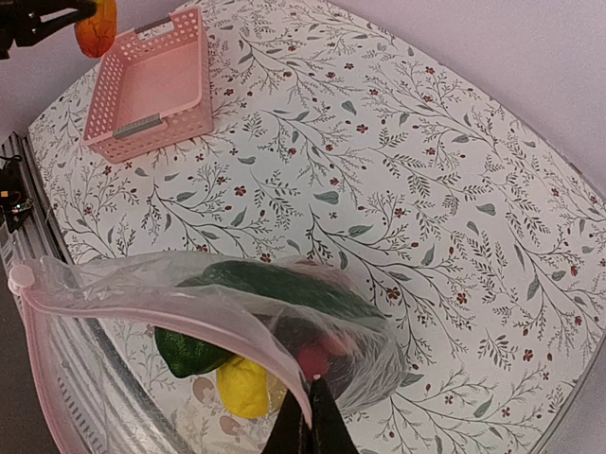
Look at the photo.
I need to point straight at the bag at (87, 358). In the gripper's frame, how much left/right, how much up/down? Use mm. Left: 313mm, down: 243mm.
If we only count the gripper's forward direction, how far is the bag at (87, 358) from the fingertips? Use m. 0.187m.
